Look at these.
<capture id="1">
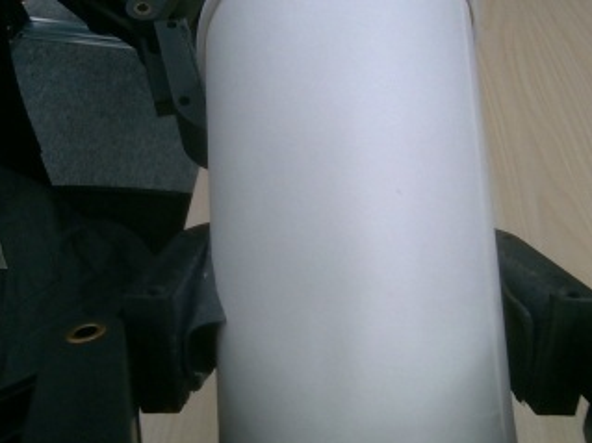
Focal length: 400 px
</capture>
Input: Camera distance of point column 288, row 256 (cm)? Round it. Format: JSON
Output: {"estimate_cm": 7}
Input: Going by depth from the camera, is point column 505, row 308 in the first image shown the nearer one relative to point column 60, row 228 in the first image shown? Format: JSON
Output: {"estimate": true}
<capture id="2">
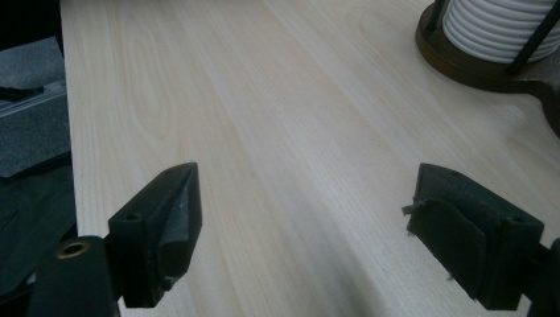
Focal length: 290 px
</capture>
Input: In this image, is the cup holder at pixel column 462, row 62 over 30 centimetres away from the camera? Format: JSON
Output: {"estimate": false}
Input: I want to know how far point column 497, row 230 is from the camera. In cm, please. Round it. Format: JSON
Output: {"estimate_cm": 6}
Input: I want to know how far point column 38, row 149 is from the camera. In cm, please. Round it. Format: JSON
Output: {"estimate_cm": 102}
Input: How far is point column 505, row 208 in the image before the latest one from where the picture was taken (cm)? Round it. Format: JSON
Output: {"estimate_cm": 28}
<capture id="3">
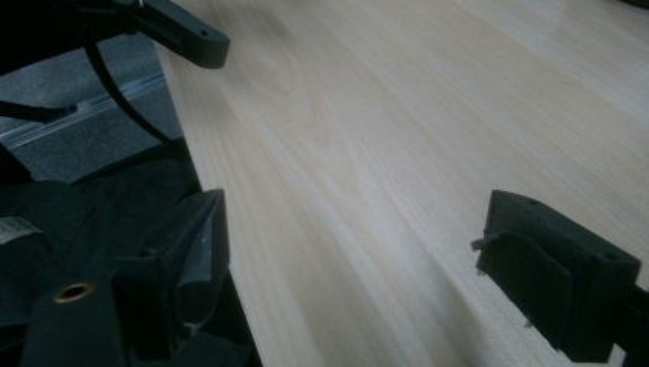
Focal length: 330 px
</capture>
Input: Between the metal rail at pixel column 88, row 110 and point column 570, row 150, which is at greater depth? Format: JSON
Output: {"estimate": "metal rail at pixel column 88, row 110"}
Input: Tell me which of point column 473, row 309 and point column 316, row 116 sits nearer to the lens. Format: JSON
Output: {"estimate": "point column 473, row 309"}
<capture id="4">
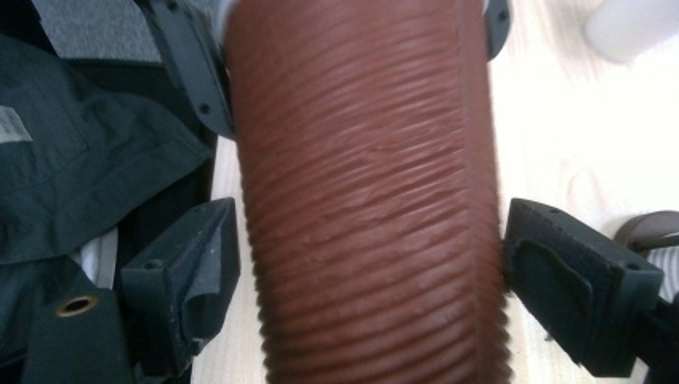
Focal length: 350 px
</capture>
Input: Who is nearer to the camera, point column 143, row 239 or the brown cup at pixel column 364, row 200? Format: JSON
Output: {"estimate": "brown cup at pixel column 364, row 200"}
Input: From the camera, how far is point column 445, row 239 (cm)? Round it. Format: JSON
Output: {"estimate_cm": 7}
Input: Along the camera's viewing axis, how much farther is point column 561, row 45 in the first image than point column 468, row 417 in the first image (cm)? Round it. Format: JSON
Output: {"estimate_cm": 32}
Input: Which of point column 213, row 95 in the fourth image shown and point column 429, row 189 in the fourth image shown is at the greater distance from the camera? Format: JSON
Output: {"estimate": "point column 213, row 95 in the fourth image shown"}
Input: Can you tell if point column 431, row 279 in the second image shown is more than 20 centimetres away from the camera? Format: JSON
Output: {"estimate": false}
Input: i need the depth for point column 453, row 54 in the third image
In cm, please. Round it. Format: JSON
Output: {"estimate_cm": 19}
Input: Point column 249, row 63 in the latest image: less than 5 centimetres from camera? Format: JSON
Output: {"estimate": false}
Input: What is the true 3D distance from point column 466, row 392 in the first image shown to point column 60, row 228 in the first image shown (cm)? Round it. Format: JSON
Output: {"estimate_cm": 38}
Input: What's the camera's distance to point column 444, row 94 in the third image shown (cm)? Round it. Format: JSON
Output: {"estimate_cm": 18}
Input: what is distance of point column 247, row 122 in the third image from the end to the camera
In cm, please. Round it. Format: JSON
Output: {"estimate_cm": 20}
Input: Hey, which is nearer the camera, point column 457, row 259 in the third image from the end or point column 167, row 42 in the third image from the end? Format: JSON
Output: {"estimate": "point column 457, row 259 in the third image from the end"}
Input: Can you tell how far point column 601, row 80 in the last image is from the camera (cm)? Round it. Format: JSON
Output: {"estimate_cm": 29}
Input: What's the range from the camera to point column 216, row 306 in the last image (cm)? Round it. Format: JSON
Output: {"estimate_cm": 8}
